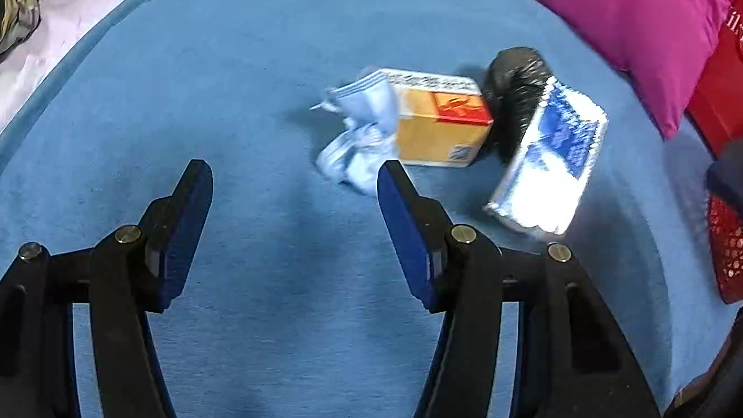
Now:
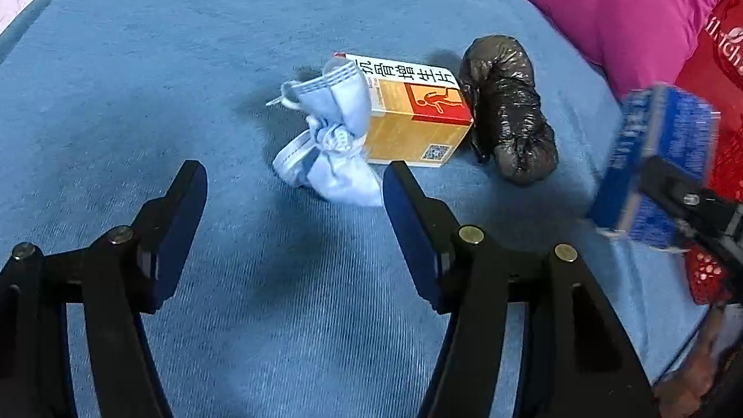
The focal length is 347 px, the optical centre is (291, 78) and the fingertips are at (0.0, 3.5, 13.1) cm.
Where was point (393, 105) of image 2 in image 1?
[419, 110]
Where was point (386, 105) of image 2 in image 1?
[413, 110]
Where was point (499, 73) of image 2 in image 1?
[520, 81]
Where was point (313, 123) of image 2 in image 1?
[350, 124]
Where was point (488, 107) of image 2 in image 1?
[510, 112]
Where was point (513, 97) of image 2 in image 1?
[532, 102]
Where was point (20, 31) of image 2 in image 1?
[83, 53]
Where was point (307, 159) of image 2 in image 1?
[346, 156]
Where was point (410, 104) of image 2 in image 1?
[434, 108]
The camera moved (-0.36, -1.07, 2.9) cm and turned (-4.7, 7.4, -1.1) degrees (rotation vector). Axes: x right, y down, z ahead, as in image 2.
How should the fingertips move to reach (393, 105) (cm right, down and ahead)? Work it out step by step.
In image 1: (419, 110)
Lens distortion: too large to triangulate
Depth ≈ 17.6 cm
Right of the camera = (x - centre x) × depth / focal length = (393 - 291) × 17.6 / 347 = 5.2 cm
Down from the camera = (y - centre y) × depth / focal length = (105 - 78) × 17.6 / 347 = 1.4 cm
Offset = (right, down, depth) - fingertips = (5.2, 1.4, 17.6) - (0.0, 3.5, 13.1) = (5.2, -2.1, 4.5) cm
Is that point where the fingertips would close? no
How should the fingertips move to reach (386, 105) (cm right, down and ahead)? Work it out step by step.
In image 1: (413, 110)
Lens distortion: too large to triangulate
Depth ≈ 17.5 cm
Right of the camera = (x - centre x) × depth / focal length = (386 - 291) × 17.5 / 347 = 4.8 cm
Down from the camera = (y - centre y) × depth / focal length = (105 - 78) × 17.5 / 347 = 1.4 cm
Offset = (right, down, depth) - fingertips = (4.8, 1.4, 17.5) - (0.0, 3.5, 13.1) = (4.8, -2.1, 4.4) cm
Is that point where the fingertips would close? no
